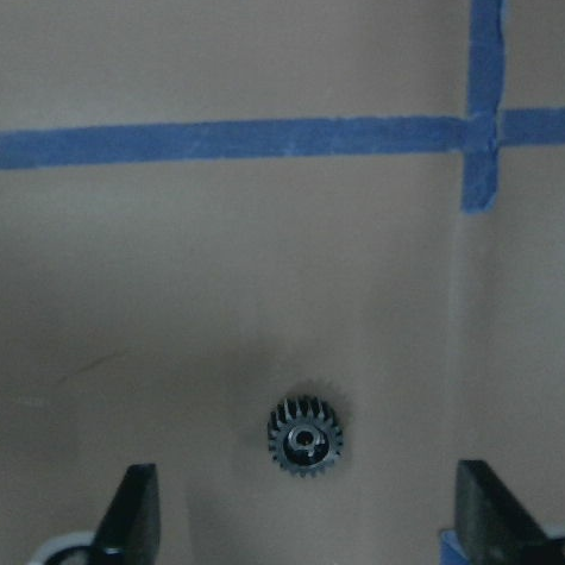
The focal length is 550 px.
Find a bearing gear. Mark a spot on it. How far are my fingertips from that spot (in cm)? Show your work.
Where the fingertips would meet: at (304, 479), depth ≈ 16.0 cm
Bearing gear: at (303, 428), depth ≈ 16.3 cm
Ahead = object depth - fingertip depth = 16.3 - 16.0 = 0.3 cm
Right of the fingertips ≈ 0.0 cm
Down from the fingertips ≈ -1.4 cm
Distance = √(ahead² + right² + down²) = √(0.3² + 0.0² + (-1.4)²) = 1.4 cm
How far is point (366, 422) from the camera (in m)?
0.168
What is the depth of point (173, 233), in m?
0.154
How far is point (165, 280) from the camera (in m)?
0.157
